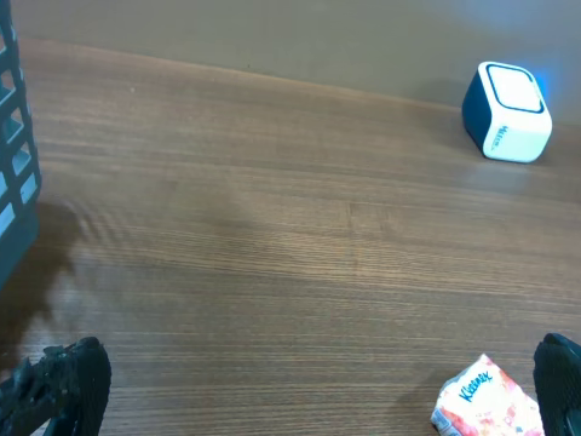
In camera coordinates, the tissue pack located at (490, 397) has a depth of 9.1 in.
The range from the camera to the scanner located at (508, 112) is 19.4 in.
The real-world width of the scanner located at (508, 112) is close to 4.7 in.
